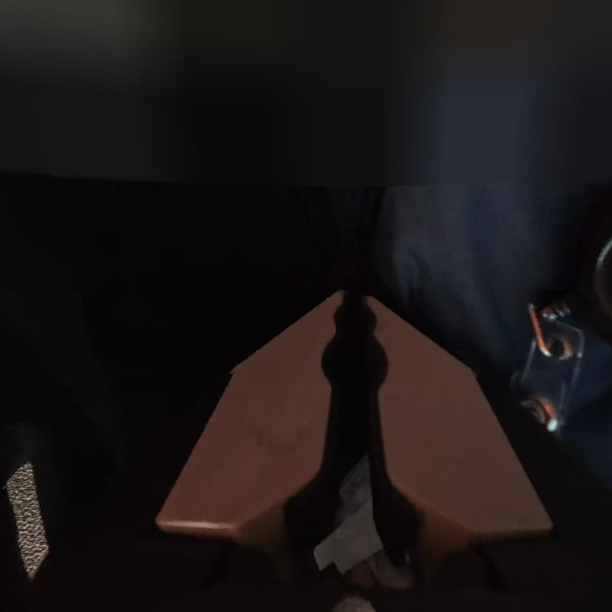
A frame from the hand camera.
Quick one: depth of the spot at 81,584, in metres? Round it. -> 0.06
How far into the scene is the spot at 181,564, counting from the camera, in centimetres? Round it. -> 6
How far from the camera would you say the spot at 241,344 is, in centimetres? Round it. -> 18
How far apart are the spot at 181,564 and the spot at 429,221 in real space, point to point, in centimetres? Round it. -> 10
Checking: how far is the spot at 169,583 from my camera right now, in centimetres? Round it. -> 6
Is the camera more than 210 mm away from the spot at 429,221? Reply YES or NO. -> NO
